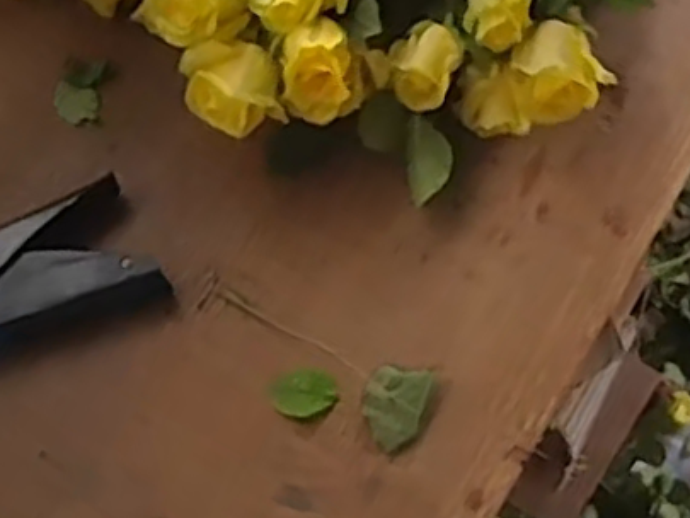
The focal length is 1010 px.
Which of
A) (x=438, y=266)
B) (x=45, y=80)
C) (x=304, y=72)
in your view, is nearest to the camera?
(x=304, y=72)

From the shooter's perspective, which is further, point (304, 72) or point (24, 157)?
point (24, 157)

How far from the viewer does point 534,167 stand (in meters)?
0.56

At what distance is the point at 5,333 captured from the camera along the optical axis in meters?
0.52

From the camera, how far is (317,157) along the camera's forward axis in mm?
577

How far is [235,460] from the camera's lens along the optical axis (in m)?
0.50

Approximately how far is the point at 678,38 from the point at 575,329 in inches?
8.25

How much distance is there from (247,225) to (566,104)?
186mm

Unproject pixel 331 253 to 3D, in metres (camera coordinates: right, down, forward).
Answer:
(-0.007, -0.003, 0.553)

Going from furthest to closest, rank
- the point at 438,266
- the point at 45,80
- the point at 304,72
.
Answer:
the point at 45,80 → the point at 438,266 → the point at 304,72

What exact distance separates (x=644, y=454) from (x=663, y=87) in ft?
2.75

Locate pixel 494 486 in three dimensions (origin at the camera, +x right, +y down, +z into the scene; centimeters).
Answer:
(7.4, 11.1, 48.9)

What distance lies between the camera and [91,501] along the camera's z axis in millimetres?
492

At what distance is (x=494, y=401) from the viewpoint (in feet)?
1.66

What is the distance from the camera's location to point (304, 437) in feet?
1.65

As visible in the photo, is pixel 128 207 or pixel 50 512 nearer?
pixel 50 512

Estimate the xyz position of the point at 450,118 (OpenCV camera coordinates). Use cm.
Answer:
(6.0, -8.0, 56.7)

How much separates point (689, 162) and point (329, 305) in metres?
0.23

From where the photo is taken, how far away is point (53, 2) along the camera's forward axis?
2.004 ft

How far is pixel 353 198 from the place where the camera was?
1.863 ft

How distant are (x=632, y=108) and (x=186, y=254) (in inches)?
10.67

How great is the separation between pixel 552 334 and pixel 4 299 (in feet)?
0.92
